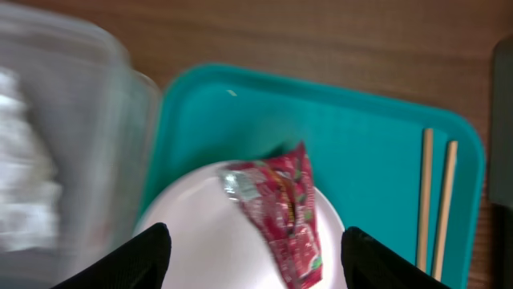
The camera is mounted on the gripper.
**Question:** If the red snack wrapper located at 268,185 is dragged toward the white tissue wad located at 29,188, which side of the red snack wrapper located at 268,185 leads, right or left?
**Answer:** left

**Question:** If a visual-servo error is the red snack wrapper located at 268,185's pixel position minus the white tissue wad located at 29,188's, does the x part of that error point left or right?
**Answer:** right

